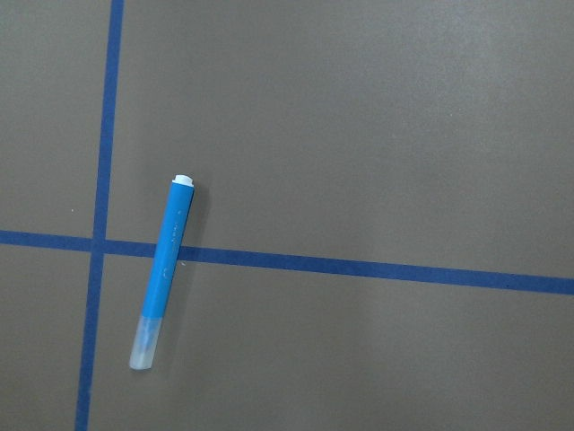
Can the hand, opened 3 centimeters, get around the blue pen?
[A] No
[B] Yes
[B]
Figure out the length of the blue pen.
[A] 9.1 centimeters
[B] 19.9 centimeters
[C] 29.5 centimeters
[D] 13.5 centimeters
[D]
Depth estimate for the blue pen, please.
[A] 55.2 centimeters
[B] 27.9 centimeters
[B]
